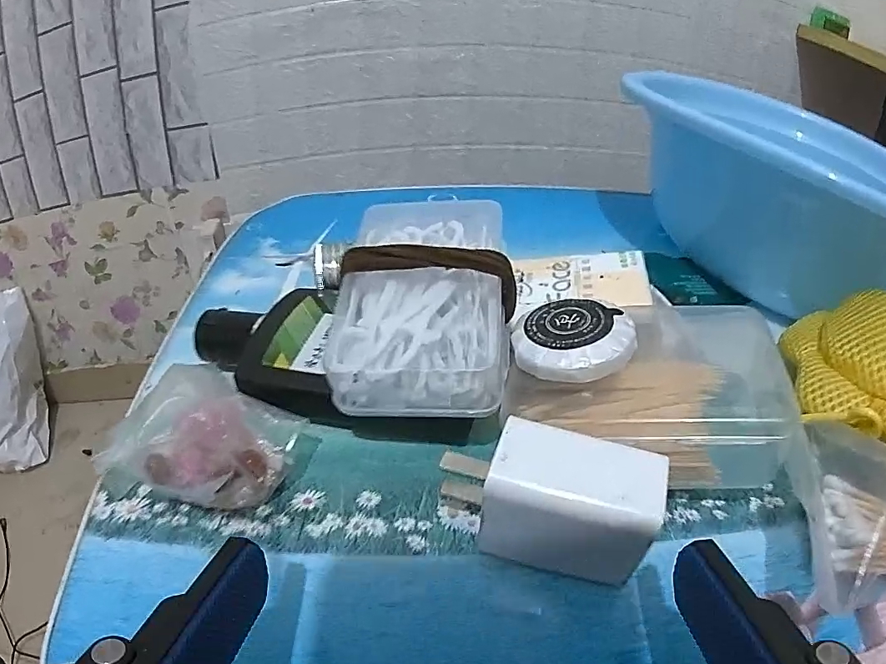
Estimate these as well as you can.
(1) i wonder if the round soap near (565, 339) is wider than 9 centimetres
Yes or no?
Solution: no
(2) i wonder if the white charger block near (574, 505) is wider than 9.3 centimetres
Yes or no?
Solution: no
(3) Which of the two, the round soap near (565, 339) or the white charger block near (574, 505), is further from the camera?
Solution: the round soap
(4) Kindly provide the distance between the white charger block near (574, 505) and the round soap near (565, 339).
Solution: 5.5 centimetres
